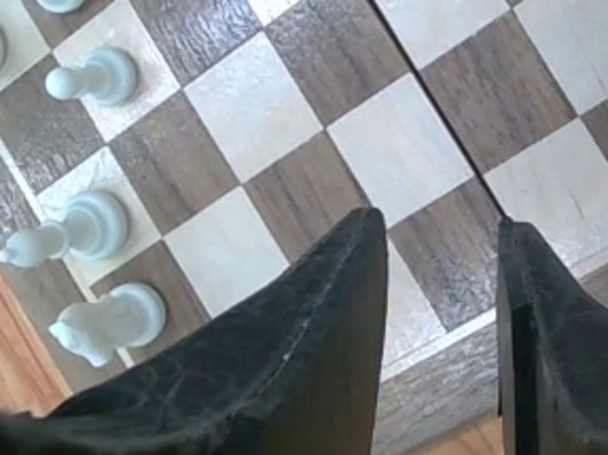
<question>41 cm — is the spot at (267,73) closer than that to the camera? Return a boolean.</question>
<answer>true</answer>
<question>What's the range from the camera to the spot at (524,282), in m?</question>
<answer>0.11 m.</answer>
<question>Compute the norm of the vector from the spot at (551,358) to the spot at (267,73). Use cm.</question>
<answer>Around 17 cm, point to point.</answer>
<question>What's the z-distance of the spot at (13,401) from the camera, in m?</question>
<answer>It's roughly 0.34 m from the lens.</answer>
